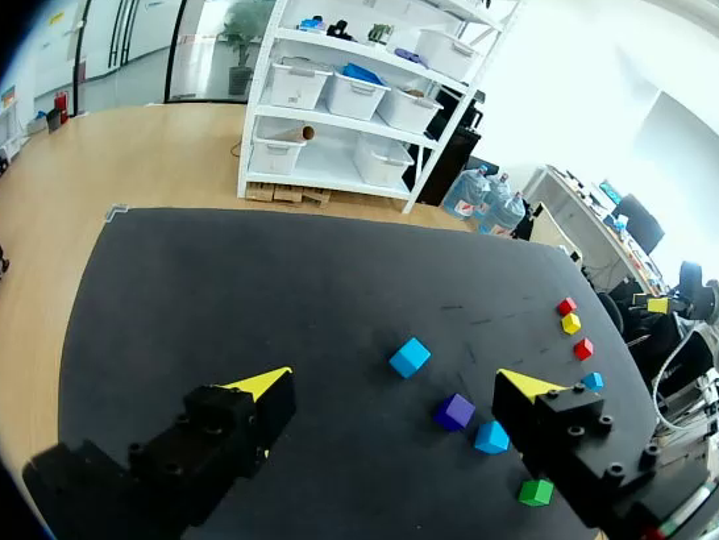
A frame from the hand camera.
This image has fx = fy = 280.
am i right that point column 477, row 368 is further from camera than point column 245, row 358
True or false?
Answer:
True
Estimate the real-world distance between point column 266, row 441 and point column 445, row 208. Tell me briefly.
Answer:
Looks like 87.8 in.
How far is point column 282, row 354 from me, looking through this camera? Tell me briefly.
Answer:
Looks like 10.7 in.
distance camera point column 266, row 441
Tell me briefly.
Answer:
Estimated at 3.1 in.
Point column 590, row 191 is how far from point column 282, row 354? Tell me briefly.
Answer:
approx 117.3 in
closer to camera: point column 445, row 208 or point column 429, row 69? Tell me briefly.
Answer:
Point column 429, row 69 is in front.
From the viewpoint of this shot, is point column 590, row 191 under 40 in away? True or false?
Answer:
False
